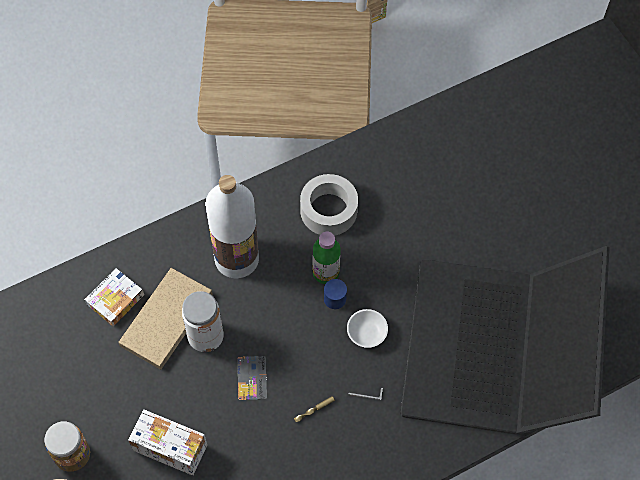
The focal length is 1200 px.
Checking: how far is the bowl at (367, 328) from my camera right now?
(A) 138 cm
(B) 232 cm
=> B
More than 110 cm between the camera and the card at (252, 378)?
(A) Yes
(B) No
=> A
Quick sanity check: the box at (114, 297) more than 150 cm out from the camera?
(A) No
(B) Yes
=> B
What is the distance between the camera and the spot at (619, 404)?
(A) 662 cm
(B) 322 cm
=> B
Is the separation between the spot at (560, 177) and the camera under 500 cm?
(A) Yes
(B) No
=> A
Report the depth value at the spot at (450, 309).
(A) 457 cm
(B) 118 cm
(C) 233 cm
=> C
